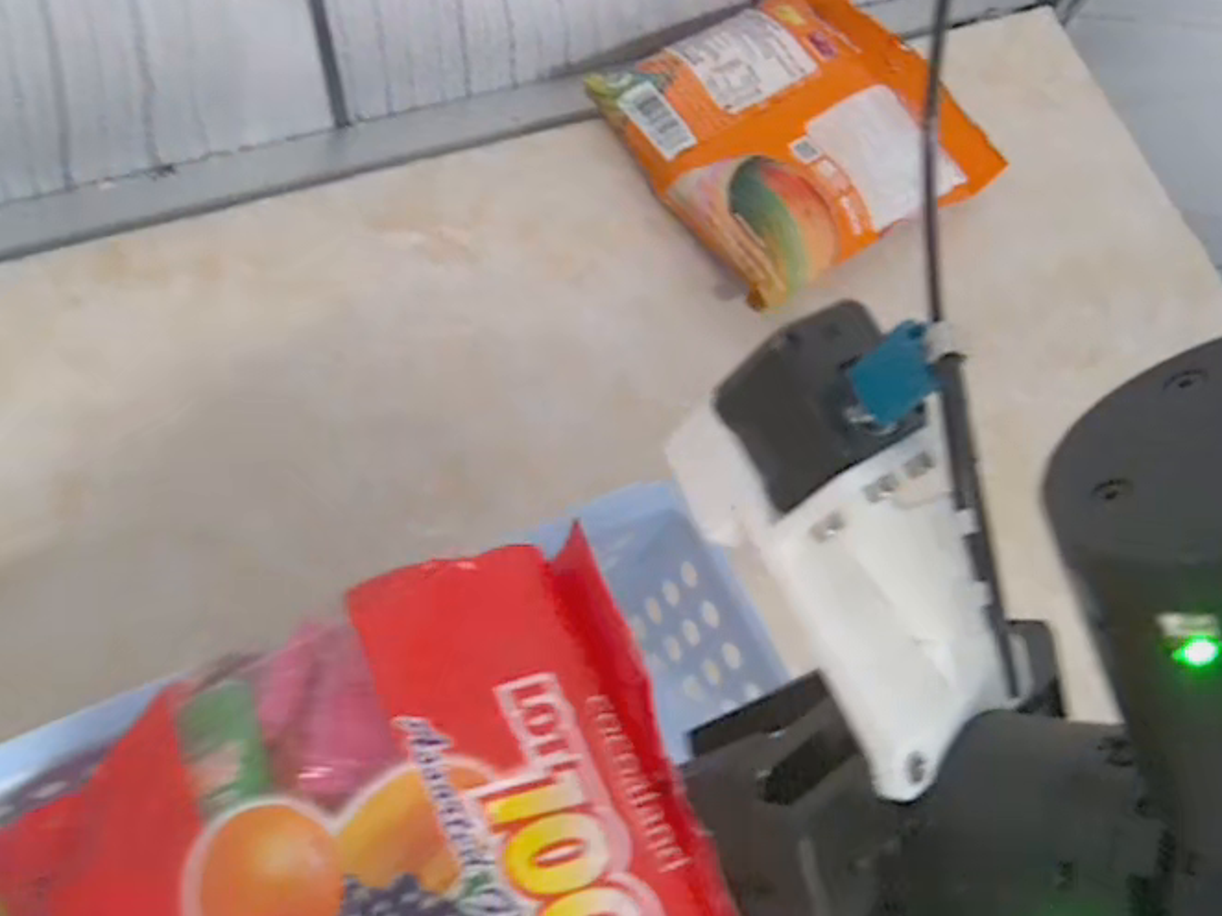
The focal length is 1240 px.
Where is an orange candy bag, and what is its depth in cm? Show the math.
Pixel: (766, 120)
Edge pixels: (723, 21), (856, 251)
Size in the image = √((856 - 723)² + (251 - 21)²) = 266 px
Real size ≈ 12.0 cm
Distance from the camera = focal length · real size / size in the image = 1240 · 12.0 / 266 = 55.9 cm
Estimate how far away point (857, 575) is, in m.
0.25
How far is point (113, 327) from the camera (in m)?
0.47
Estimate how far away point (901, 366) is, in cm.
24.5
